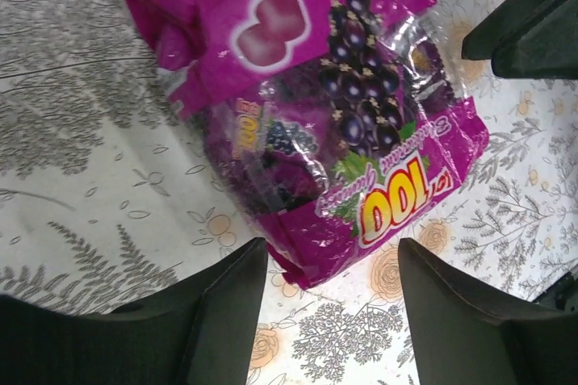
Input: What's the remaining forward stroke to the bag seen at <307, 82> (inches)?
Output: 1.8 in
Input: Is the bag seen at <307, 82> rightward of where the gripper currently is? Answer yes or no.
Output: No
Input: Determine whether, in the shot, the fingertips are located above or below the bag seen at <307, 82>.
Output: Below
